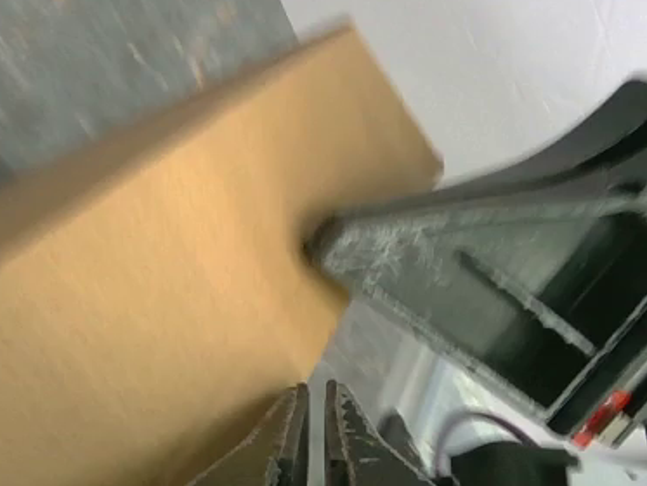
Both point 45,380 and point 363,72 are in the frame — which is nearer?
point 45,380

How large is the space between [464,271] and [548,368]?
0.04 m

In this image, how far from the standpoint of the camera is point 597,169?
0.19 meters

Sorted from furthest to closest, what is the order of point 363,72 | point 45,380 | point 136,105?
point 136,105 → point 363,72 → point 45,380

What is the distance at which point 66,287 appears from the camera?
0.10m

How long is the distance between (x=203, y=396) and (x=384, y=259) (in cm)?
6.6

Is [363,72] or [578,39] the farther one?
[578,39]

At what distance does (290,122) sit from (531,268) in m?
0.07

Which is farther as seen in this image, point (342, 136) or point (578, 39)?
point (578, 39)

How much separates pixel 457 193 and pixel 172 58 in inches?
12.96

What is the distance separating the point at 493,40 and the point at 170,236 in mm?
550

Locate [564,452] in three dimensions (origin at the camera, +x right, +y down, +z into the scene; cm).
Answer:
(15.8, 13.7, 43.5)

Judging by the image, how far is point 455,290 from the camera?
0.584ft

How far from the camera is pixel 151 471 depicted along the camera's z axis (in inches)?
4.10

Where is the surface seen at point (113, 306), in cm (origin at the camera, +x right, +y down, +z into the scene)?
(-3.4, 1.0, 10.8)

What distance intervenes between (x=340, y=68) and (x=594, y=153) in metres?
0.08

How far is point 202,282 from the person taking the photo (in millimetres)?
127

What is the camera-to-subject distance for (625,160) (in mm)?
187

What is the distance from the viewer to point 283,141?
0.17 m

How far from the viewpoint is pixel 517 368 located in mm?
192

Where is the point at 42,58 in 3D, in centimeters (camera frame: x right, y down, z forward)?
(-14.6, -9.6, 36.1)

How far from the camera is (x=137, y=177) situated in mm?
126

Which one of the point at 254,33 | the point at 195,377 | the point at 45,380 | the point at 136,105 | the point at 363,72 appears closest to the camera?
the point at 45,380
